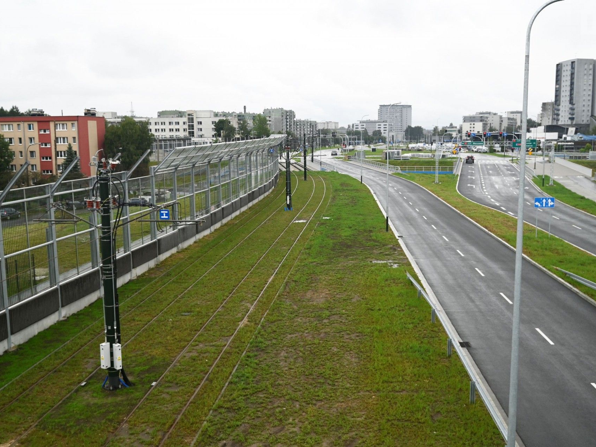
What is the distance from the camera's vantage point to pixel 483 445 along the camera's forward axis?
1176 cm

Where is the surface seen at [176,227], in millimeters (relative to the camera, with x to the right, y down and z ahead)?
(-7027, 243, 31507)

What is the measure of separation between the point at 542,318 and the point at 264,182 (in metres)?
46.3

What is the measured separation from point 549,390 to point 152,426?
10.2 meters

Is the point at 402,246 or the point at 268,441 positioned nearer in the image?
the point at 268,441

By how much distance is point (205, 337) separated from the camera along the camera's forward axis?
1813 cm

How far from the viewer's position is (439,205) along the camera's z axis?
53518mm

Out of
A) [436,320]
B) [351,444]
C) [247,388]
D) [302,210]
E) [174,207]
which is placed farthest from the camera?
[302,210]

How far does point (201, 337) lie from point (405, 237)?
22287mm

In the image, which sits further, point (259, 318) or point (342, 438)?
point (259, 318)

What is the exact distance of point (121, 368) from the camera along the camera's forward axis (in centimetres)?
1447

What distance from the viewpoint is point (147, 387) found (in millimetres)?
14613

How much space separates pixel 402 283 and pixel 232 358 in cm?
1086

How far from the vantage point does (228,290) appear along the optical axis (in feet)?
77.2

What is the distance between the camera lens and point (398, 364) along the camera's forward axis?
15.9 metres

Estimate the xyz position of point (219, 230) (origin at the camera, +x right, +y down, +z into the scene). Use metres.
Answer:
(-5.81, 0.49, 40.47)

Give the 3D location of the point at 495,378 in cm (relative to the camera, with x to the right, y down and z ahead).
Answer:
(551, 434, 1525)

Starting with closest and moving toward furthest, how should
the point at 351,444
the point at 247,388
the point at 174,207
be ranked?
the point at 351,444 < the point at 247,388 < the point at 174,207

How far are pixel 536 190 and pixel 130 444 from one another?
62.2 metres

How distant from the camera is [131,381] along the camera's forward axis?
49.1 ft

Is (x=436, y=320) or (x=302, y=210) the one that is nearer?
(x=436, y=320)

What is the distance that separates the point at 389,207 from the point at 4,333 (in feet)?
134

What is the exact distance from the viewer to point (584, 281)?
2402 centimetres
